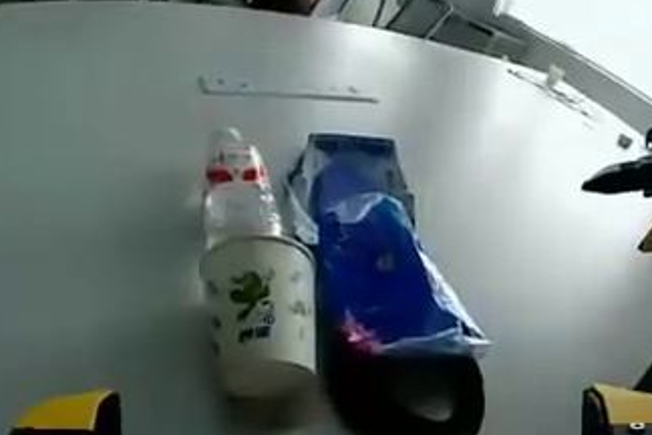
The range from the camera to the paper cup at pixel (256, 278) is 9.0 inches.
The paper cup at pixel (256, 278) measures 2.3 inches across.
